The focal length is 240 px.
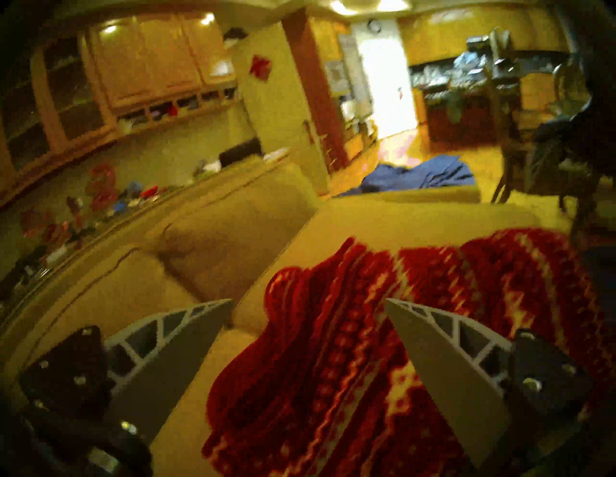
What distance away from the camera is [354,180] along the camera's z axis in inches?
122.10

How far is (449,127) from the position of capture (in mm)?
3150

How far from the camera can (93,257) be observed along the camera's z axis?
21.20 inches

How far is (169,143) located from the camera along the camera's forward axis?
6.426 ft

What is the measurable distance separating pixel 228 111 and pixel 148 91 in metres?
1.039

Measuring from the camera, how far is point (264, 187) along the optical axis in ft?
2.595

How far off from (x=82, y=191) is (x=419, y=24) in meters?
5.951

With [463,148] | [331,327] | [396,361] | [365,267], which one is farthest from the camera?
[463,148]

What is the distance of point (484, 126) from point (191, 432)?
4168 mm

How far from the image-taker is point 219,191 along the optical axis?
2.431ft

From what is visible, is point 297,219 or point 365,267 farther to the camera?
point 297,219

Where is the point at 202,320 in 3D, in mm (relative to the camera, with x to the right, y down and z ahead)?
(-41, 31, 86)

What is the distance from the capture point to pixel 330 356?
9.36 inches

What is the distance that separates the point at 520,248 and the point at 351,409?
268mm

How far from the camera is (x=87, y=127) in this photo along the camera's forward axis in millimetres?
1233

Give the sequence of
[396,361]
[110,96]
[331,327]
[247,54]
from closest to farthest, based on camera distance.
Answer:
[396,361] → [331,327] → [110,96] → [247,54]

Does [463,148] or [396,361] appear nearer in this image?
[396,361]

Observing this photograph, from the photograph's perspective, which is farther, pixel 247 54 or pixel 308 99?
pixel 308 99

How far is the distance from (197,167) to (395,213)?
211.3 centimetres

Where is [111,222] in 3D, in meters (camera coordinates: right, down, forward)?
(-1.205, -0.104, 1.273)

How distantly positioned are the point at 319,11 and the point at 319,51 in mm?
736

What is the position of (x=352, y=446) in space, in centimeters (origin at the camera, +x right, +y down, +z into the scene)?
(3.8, 17.4, 17.1)

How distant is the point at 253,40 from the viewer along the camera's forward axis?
7.311 ft
